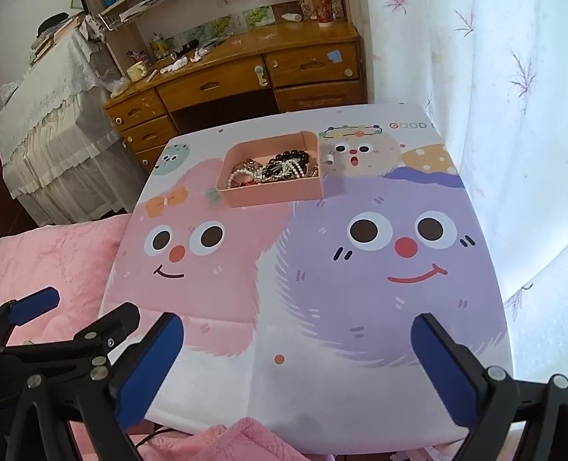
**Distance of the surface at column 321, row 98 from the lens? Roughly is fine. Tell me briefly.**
Depth: 97cm.

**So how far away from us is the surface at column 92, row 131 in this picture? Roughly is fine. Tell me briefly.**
Roughly 108cm from the viewpoint.

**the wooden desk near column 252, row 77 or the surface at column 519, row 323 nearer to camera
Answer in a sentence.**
The surface at column 519, row 323 sits closer.

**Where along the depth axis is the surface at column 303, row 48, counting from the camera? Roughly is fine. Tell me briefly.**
80cm, roughly.

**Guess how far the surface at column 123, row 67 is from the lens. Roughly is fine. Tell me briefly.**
108cm, roughly.

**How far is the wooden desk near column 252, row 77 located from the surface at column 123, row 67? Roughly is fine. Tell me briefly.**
Close to 83cm.

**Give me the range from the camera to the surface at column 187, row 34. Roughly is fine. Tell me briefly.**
About 117cm from the camera.

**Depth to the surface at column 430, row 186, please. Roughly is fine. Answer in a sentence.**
That's 40cm.

